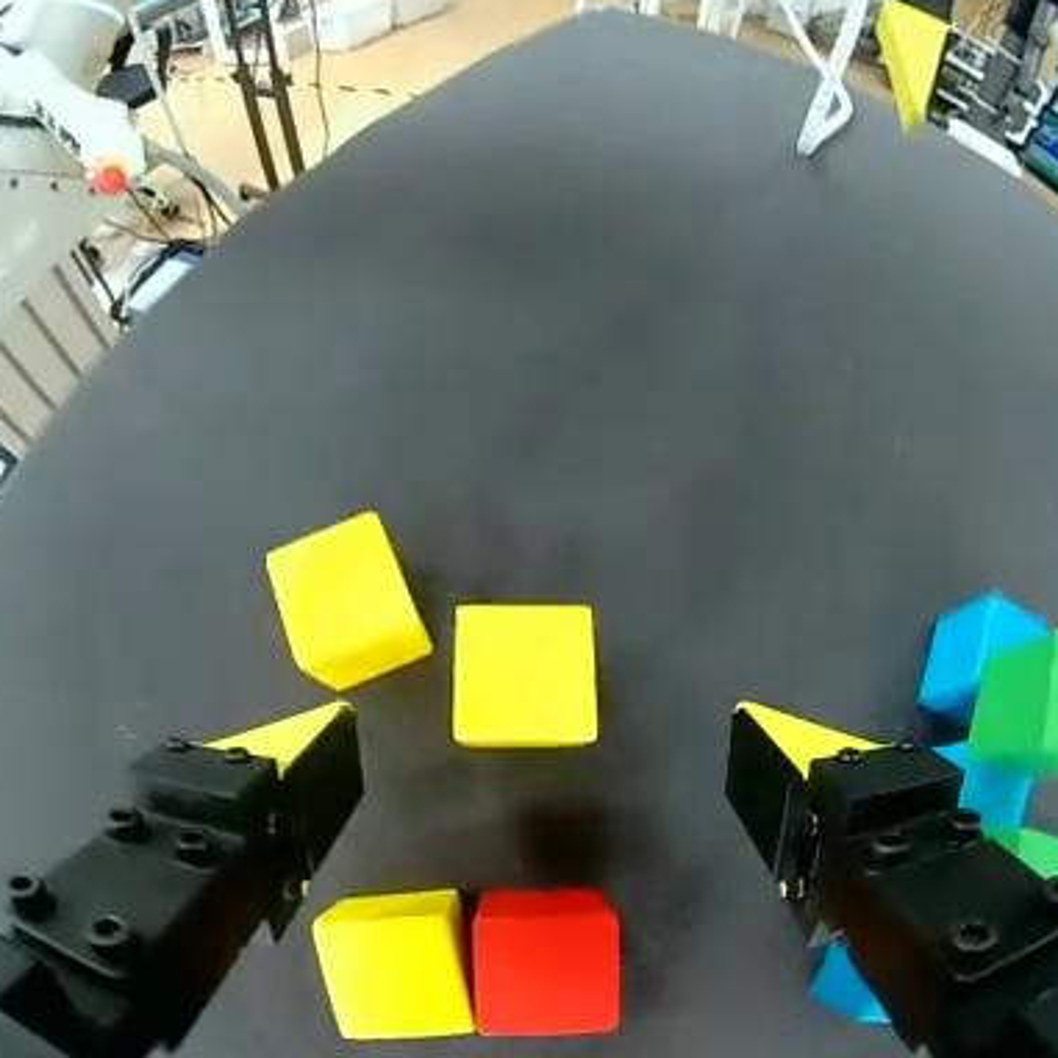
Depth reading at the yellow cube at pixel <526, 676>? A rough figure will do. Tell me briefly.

Close to 118 mm.

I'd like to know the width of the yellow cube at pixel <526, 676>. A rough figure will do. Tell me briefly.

Maybe 29 mm.

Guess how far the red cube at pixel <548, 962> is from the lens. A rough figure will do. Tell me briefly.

Somewhere near 90 mm.

